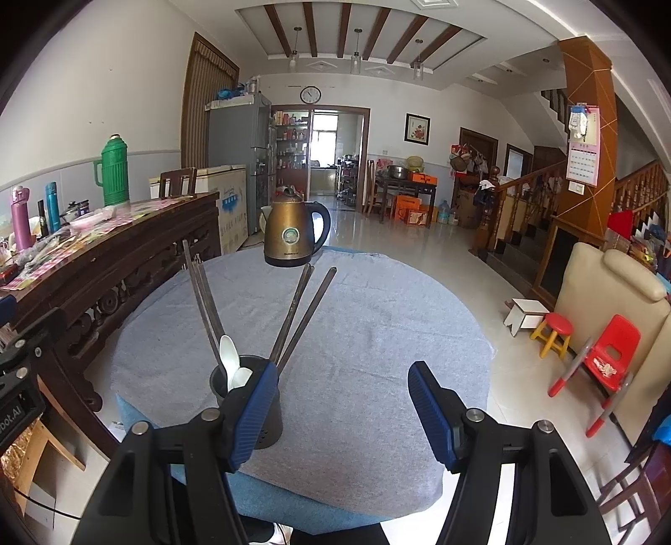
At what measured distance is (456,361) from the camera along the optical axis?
452 mm

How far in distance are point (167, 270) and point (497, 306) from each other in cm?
225.7

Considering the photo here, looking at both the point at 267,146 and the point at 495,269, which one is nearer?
the point at 495,269

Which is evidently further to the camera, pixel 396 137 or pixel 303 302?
pixel 396 137

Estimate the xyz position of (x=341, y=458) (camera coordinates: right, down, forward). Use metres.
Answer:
(0.001, 0.204, 0.279)

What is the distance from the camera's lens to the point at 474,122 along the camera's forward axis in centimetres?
372.7

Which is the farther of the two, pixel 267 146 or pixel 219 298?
pixel 267 146

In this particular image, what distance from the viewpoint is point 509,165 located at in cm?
419.6

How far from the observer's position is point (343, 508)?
21.9cm

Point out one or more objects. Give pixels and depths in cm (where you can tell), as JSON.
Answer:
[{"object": "dark utensil holder", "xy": [273, 420], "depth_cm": 27.2}, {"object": "grey cloth", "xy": [357, 335], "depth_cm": 50.7}, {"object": "red chair", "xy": [607, 356]}, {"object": "bronze kettle", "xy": [293, 233], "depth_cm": 73.5}]

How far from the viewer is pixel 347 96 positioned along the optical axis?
141.64 inches

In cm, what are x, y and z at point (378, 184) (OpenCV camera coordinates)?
(66.2, -193.4, 416.2)

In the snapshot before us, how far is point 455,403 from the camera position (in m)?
0.08

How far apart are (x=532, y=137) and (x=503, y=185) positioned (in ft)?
10.57

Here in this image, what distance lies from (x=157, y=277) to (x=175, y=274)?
0.11m

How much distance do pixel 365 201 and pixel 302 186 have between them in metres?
1.19

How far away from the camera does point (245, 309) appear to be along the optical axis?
55.5cm

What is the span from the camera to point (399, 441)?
304mm
